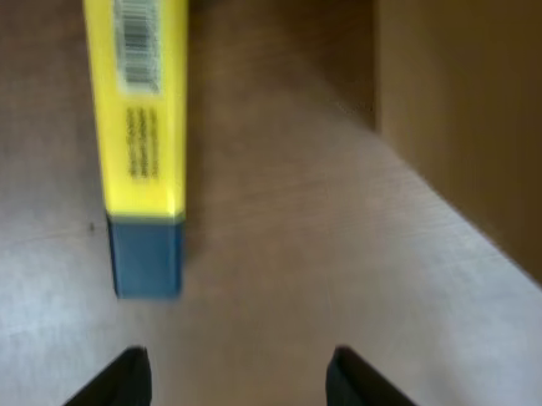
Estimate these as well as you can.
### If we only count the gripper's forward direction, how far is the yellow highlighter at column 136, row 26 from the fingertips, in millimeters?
44

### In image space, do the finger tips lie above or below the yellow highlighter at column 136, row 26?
below

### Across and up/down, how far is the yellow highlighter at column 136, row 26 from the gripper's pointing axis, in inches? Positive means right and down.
[-1.1, -2.9]

